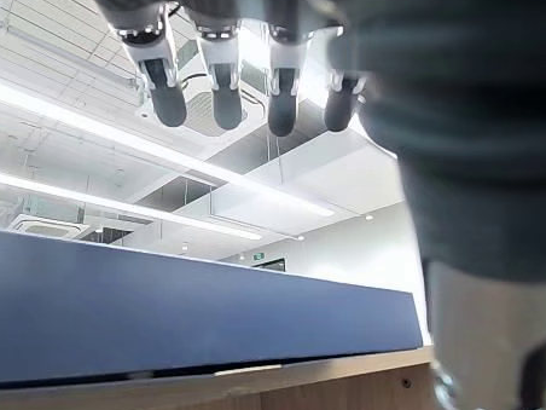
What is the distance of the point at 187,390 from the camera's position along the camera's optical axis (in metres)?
0.131

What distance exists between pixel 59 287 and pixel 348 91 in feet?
0.421

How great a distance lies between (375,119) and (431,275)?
0.111ft

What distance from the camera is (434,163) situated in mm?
65

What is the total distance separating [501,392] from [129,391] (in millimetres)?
99

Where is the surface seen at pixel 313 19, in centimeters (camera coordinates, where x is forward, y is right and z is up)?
(8.6, 0.9, 4.1)

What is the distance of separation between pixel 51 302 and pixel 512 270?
11.4cm

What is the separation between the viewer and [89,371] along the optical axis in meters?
0.108

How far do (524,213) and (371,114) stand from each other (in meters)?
0.029

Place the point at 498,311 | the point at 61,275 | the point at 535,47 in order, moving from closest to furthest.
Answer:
the point at 535,47 < the point at 498,311 < the point at 61,275

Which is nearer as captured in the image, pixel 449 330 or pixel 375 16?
pixel 375 16

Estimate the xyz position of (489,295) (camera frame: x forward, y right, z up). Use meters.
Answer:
(0.073, 0.039, -0.017)

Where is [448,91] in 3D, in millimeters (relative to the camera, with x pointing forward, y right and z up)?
(59, 26, 17)

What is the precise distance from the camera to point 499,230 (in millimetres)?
67

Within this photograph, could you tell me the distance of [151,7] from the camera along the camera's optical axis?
9.7cm

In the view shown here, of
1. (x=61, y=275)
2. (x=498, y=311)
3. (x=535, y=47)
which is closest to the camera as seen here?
(x=535, y=47)

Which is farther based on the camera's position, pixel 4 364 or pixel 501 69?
pixel 4 364

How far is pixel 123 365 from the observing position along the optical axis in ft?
0.380

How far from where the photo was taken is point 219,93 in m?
0.193

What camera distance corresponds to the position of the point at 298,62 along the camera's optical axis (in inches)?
6.28

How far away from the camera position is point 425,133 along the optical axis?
0.207 ft

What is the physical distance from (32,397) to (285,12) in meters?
0.117
